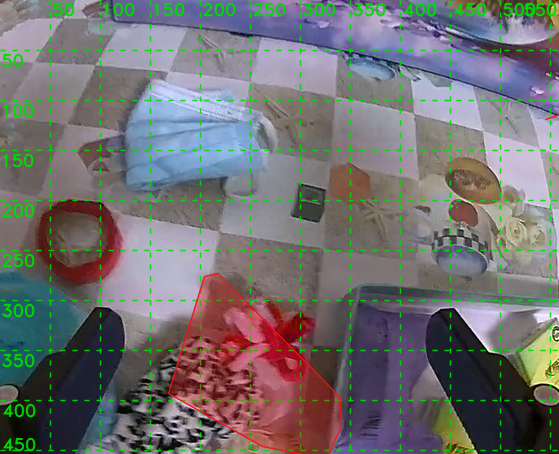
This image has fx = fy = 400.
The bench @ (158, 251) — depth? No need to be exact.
It's 10 inches away.

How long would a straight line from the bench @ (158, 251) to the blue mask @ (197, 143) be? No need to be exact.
Just about 3 inches.

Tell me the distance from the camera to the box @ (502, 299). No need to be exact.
9 inches.

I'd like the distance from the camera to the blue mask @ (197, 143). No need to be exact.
It's roughly 9 inches from the lens.

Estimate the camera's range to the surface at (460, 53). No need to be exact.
Around 12 inches.

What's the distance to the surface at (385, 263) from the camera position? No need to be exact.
Around 10 inches.

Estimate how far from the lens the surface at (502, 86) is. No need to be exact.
Maybe 13 inches.

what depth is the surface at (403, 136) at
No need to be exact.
12 inches, roughly.

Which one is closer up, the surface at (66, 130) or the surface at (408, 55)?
the surface at (66, 130)

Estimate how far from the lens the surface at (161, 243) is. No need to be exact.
I'd estimate 10 inches.

